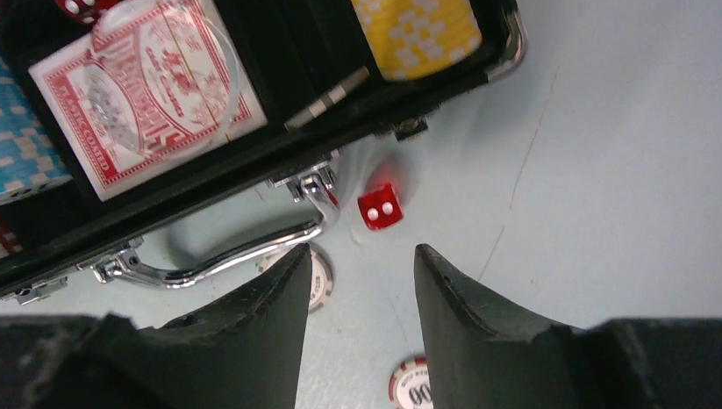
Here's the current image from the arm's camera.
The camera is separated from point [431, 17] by 12.7 cm.
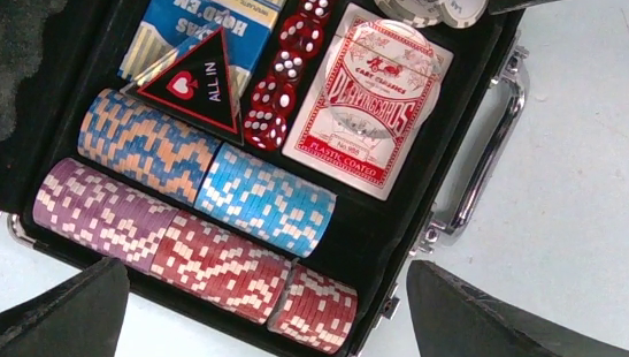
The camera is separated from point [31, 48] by 23.6 cm.
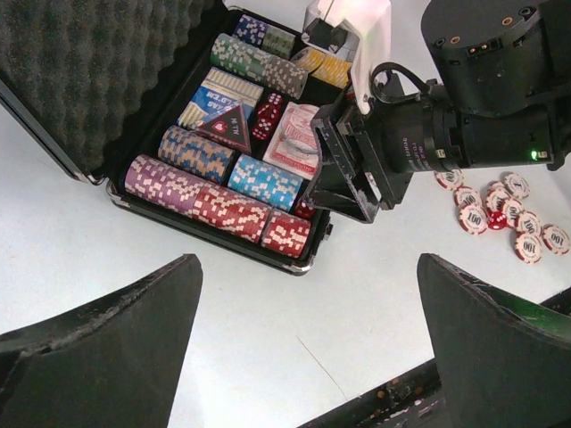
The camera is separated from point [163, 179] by 36.2 cm.
